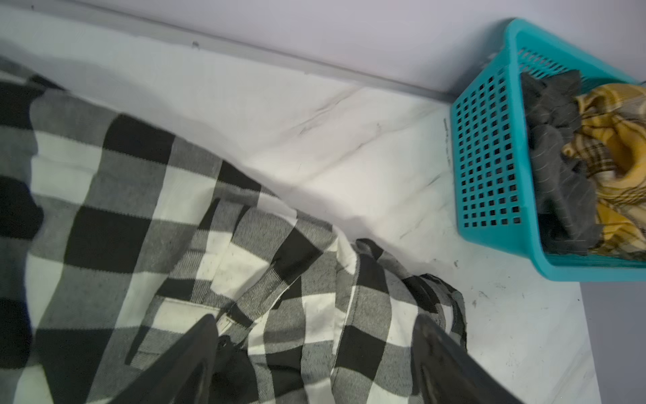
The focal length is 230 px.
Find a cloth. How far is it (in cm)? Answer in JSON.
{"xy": [564, 190], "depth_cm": 23.1}
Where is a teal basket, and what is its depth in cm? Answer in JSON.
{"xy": [494, 187], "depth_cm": 25.4}
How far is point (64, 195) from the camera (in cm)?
17.2
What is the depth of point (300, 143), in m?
0.26
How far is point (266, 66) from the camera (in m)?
0.26
